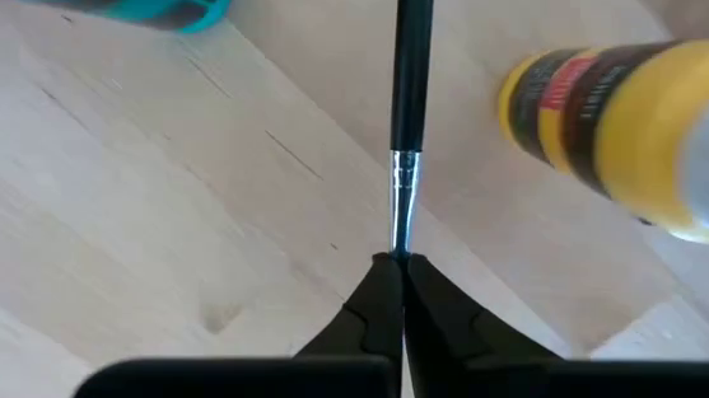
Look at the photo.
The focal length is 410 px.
- What is the distance between the camera and the yellow bottle seen at x=621, y=121 in millimetres? Format: JSON
- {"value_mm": 72}
- The yellow bottle seen at x=621, y=121 is how far from the thin paintbrush seen at x=402, y=117 in millimetres? Format: JSON
- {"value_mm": 49}
- Distance of the thin paintbrush seen at x=402, y=117 from the lens in millimetres? Format: JSON
- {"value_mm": 105}
- How far is point x=346, y=252 from where the picture was taken in millimetres? Format: JSON
- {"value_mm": 153}
- Need the farther of point x=528, y=112 and point x=475, y=200 from the camera. Format: JSON
- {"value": "point x=475, y=200"}
- Which one is farther, camera-wise: point x=556, y=271 or point x=429, y=286? Format: JSON
- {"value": "point x=556, y=271"}
- Would point x=537, y=260 be more than 70 mm from the camera in this shot? Format: JSON
- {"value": true}
